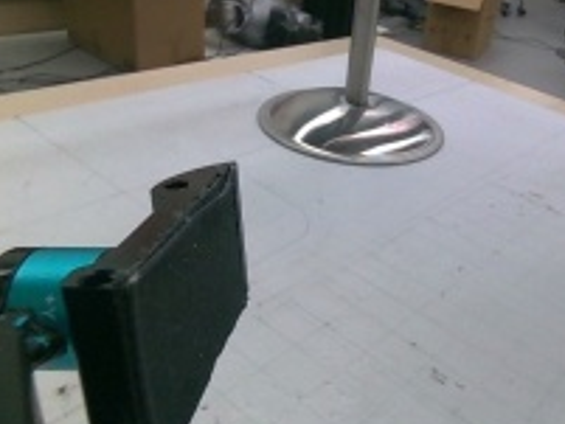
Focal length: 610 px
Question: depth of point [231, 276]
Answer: 9.6 centimeters

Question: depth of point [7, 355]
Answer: 6.5 centimeters

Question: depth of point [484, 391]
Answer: 25.5 centimeters

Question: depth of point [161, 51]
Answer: 237.2 centimeters

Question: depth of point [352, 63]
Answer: 46.4 centimeters

